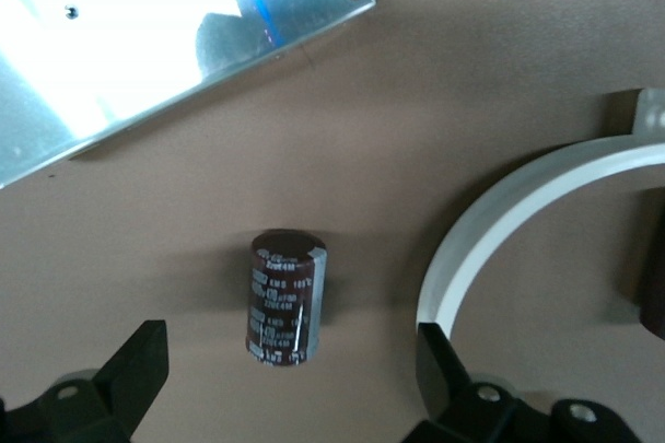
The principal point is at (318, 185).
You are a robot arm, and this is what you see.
Q1. How far is the dark brown electrolytic capacitor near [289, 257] from the closed-fingertip point along each camera axis (x right, y forward, z up)? Report x, y, z in centimetres, measured from the fingertips.
A1. (0.0, -0.9, 3.6)

